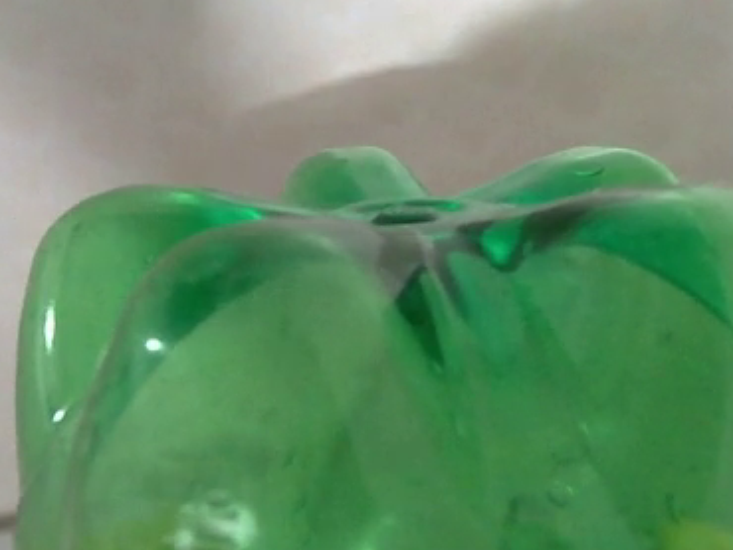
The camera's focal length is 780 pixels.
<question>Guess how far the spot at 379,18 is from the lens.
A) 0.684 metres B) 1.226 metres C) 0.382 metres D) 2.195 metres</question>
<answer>C</answer>
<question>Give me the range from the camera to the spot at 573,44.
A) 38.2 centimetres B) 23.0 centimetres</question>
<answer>A</answer>
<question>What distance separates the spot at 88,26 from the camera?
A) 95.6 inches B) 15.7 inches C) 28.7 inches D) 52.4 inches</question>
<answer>B</answer>
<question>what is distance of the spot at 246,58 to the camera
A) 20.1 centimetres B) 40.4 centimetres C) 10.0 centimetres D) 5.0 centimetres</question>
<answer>B</answer>
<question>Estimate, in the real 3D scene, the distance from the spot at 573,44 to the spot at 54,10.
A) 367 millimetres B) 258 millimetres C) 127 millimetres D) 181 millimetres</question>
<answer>B</answer>
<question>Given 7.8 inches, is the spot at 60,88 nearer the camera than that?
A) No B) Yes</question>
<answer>A</answer>
